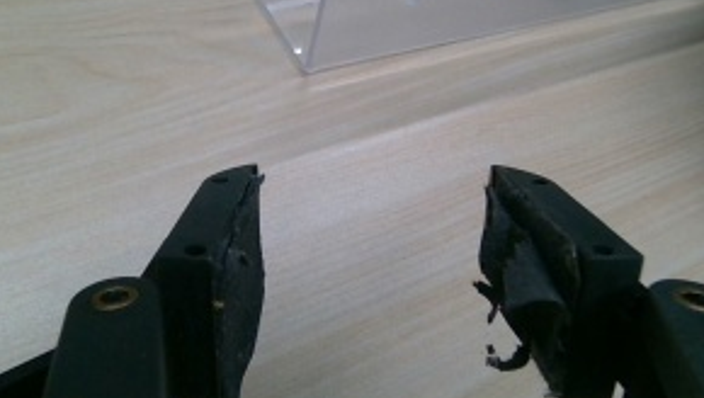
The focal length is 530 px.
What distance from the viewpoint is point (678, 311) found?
0.222 ft

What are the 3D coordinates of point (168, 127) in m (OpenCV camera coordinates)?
(-0.061, -0.024, 0.171)

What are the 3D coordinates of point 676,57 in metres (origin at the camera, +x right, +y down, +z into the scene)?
(0.159, -0.070, 0.262)

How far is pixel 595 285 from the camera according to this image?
75 millimetres

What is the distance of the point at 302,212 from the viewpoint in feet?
0.542

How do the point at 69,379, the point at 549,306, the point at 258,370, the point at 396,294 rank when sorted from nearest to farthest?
the point at 69,379 → the point at 549,306 → the point at 258,370 → the point at 396,294

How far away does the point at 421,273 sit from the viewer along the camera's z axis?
164 millimetres

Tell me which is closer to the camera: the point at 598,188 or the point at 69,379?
the point at 69,379

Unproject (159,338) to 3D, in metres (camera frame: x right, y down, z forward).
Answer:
(-0.023, 0.016, 0.061)

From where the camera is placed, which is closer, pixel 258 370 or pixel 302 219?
pixel 258 370

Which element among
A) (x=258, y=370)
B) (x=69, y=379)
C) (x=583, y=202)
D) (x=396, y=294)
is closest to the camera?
(x=69, y=379)

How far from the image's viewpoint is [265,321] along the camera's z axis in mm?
144

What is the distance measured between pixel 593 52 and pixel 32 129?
0.235 meters

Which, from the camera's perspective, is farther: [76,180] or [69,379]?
[76,180]

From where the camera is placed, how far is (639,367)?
0.240ft

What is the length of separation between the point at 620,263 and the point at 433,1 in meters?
0.145

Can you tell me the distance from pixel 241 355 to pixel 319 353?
6.1 centimetres

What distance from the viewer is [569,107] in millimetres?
222

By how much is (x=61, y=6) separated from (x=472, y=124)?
16.1 centimetres

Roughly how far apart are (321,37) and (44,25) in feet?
0.329

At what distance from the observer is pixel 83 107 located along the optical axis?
0.167 m

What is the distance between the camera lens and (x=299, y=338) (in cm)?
14.4

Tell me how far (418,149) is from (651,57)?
0.146 metres
